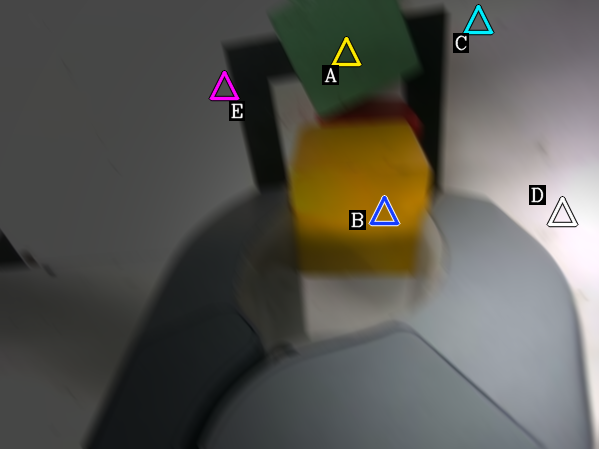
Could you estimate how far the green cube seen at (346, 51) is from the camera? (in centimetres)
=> 12.7
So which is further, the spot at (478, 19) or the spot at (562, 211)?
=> spot at (562, 211)
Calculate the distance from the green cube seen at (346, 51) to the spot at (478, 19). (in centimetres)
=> 6.9
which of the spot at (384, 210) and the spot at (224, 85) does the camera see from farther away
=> spot at (224, 85)
